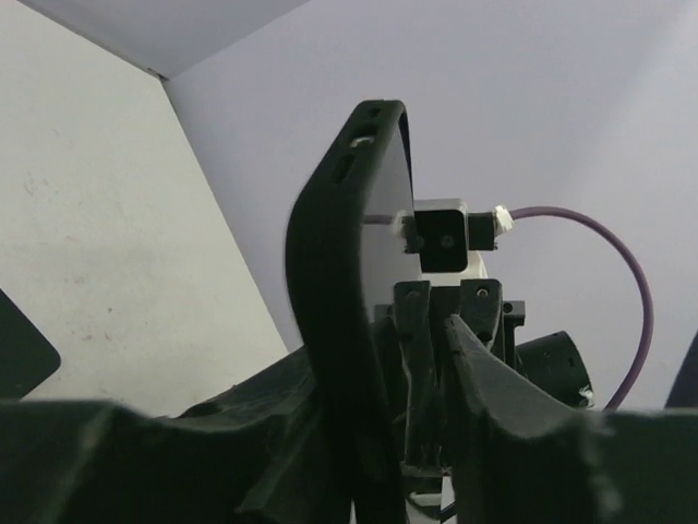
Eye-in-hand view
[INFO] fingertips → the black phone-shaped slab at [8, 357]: 322 millimeters
